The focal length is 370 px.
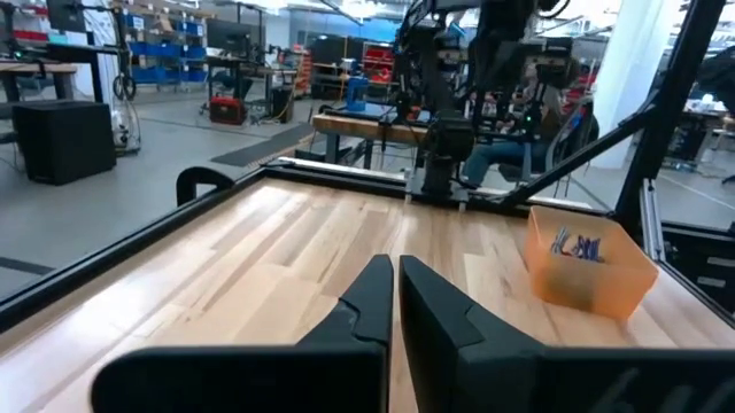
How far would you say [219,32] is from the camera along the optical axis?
4.974 m

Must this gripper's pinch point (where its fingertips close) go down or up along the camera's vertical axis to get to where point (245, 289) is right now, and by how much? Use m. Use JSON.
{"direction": "down", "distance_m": 0.074}

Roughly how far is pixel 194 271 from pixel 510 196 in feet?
1.987

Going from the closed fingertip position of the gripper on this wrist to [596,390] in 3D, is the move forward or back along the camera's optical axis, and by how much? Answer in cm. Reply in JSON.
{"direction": "back", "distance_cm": 7.4}

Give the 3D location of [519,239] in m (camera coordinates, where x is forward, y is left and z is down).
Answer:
(0.658, -0.265, 0.052)

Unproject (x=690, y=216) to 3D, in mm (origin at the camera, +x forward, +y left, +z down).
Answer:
(3328, -2904, 60)

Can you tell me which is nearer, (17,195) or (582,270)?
(582,270)

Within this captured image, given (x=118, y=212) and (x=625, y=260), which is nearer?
(x=625, y=260)

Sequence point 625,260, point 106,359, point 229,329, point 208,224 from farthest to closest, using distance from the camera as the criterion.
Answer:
point 208,224 → point 625,260 → point 229,329 → point 106,359

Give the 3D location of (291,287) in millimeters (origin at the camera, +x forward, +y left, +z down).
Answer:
(445, 95, 93)

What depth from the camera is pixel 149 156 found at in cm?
379.0

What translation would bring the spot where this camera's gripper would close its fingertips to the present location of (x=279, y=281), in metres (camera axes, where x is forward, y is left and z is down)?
(0.344, 0.120, 0.069)

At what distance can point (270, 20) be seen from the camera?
194.29 inches

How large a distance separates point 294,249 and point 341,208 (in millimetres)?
193

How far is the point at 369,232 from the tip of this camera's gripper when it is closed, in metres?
0.512

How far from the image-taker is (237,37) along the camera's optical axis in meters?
4.958

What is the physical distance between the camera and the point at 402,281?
9.1 cm

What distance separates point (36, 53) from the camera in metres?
3.260

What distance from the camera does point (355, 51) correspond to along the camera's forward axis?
187.64 inches

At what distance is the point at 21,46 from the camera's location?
3.174m

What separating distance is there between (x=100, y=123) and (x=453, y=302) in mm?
3902

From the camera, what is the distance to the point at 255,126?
5.393 metres

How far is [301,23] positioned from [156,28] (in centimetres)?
198.1

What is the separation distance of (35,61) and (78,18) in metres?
0.788

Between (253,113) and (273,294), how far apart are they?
5612mm

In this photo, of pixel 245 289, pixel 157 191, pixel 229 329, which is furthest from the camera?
pixel 157 191

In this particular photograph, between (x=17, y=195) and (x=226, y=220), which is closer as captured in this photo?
(x=226, y=220)
